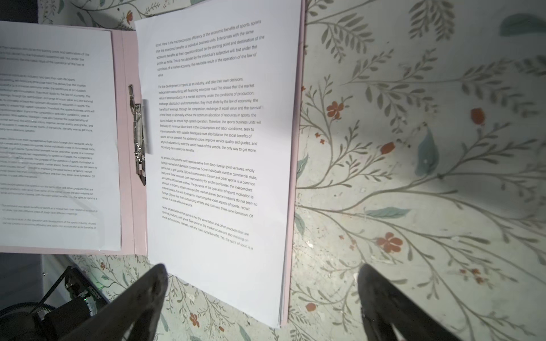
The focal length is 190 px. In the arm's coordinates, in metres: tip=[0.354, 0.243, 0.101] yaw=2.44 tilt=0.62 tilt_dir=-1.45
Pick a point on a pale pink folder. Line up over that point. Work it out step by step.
Pale pink folder: pixel (124, 39)
Going straight down, the gripper lands at: (307, 218)
Gap right in the image: about -0.251 m
Gap up in the image: about 0.203 m
Image right, in the arm's axes = (cos(yaw), sin(yaw)) = (cos(2.44), sin(2.44)) = (-0.764, 0.645)
Image up, in the arm's axes = (-sin(yaw), cos(yaw)) = (-0.645, -0.764)
Move = gap right * image right + gap up * image up = -0.251 * (-0.764, 0.645) + 0.203 * (-0.645, -0.764) = (0.061, -0.317) m
Target = tip + move = (0.354, 0.243) + (0.061, -0.317) = (0.415, -0.074) m
Distance to move = sqrt(0.061^2 + (-0.317)^2) = 0.323 m
Already lined up (within 0.02 m)? 0.323 >= 0.02, so no
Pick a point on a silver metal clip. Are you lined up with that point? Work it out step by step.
Silver metal clip: pixel (135, 105)
Going straight down, the gripper lands at: (307, 218)
Gap right in the image: about -0.216 m
Gap up in the image: about 0.113 m
Image right, in the arm's axes = (cos(yaw), sin(yaw)) = (cos(2.44), sin(2.44)) = (-0.764, 0.645)
Image up, in the arm's axes = (-sin(yaw), cos(yaw)) = (-0.645, -0.764)
Move = gap right * image right + gap up * image up = -0.216 * (-0.764, 0.645) + 0.113 * (-0.645, -0.764) = (0.092, -0.226) m
Target = tip + move = (0.354, 0.243) + (0.092, -0.226) = (0.446, 0.017) m
Distance to move = sqrt(0.092^2 + (-0.226)^2) = 0.244 m
Lined up (within 0.02 m)? 0.244 >= 0.02, so no
